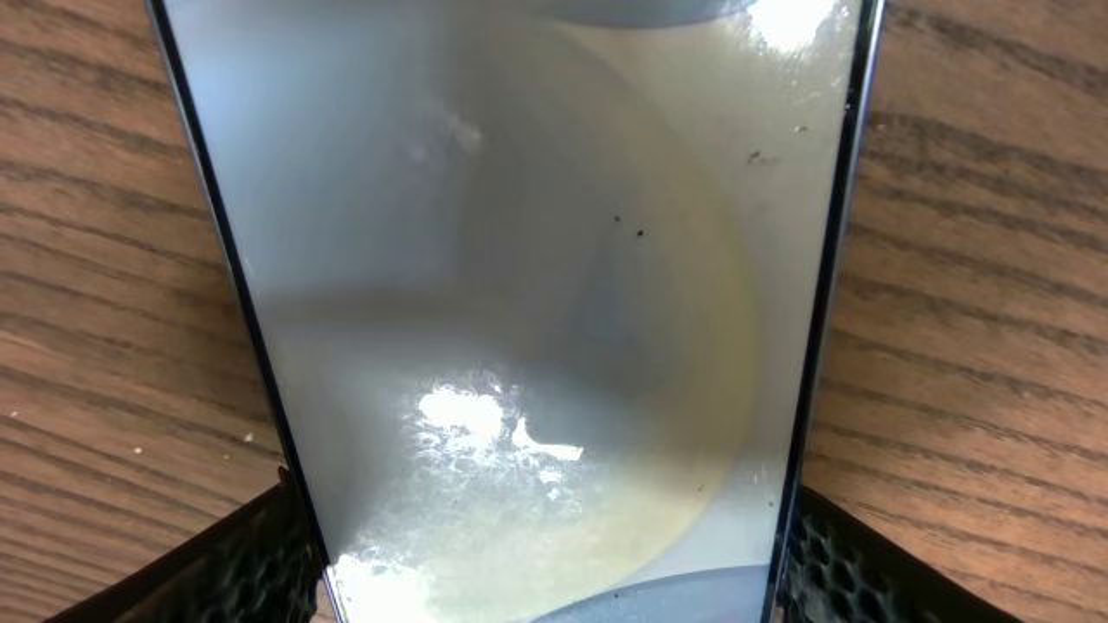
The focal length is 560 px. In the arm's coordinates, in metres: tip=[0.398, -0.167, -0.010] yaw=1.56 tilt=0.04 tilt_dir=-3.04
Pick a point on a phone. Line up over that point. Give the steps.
Phone: at (528, 180)
Where the gripper would land: (549, 511)
Error right in the picture ≈ -0.003 m
Error up in the picture ≈ 0.057 m
Picture right, in the arm's axes = (cos(yaw), sin(yaw)) = (cos(1.56), sin(1.56)) = (0.011, 1.000)
Picture up, in the arm's axes = (-sin(yaw), cos(yaw)) = (-1.000, 0.011)
Move = error right × picture right + error up × picture up = -0.003 × (0.011, 1.000) + 0.057 × (-1.000, 0.011) = (-0.057, -0.002) m
Goal = tip + move = (0.398, -0.167) + (-0.057, -0.002) = (0.341, -0.169) m
Distance to move = √((-0.057)² + (-0.002)²) = 0.057 m
Already lined up (within 0.02 m)? 0.057 ≥ 0.02, so no
